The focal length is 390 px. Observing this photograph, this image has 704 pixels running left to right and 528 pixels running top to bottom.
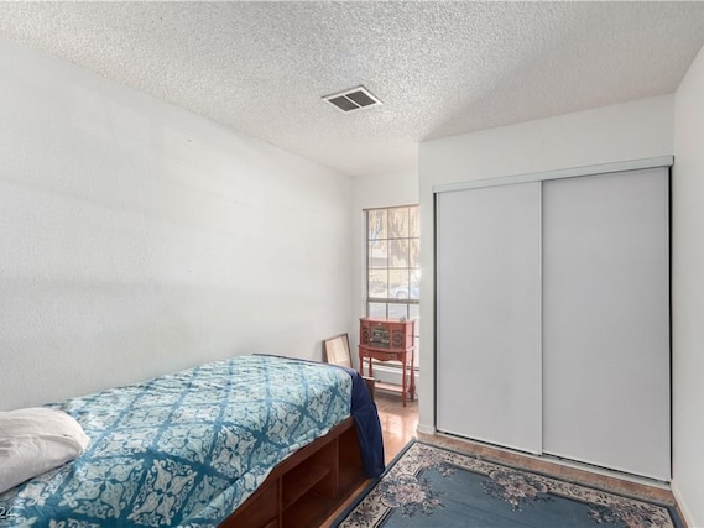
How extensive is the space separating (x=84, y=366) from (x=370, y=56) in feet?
7.62

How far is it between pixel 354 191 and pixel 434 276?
1859 mm

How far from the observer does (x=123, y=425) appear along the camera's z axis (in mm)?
1679

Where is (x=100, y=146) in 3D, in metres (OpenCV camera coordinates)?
(-1.48, -0.69, 2.25)

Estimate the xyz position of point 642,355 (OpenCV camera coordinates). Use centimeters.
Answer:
(189, 60, 259)

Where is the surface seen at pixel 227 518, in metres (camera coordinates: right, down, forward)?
(-0.53, 1.07, 1.62)

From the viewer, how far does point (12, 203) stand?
1890 mm

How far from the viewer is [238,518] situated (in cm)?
172

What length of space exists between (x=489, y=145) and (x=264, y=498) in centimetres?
285

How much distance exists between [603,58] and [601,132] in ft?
2.38

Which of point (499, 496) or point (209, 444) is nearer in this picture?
point (209, 444)

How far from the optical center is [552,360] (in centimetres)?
287

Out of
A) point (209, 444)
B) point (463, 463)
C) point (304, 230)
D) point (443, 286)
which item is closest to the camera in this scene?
point (209, 444)

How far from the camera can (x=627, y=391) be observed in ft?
8.62

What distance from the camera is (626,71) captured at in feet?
7.38

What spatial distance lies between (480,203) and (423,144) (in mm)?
734

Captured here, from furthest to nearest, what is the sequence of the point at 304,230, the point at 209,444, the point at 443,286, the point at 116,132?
the point at 304,230 > the point at 443,286 > the point at 116,132 > the point at 209,444

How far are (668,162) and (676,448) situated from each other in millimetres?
1776

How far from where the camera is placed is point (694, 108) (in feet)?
7.04

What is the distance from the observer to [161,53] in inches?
80.0

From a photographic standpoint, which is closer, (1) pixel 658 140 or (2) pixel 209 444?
(2) pixel 209 444

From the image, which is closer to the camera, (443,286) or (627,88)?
(627,88)

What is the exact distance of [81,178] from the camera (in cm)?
216
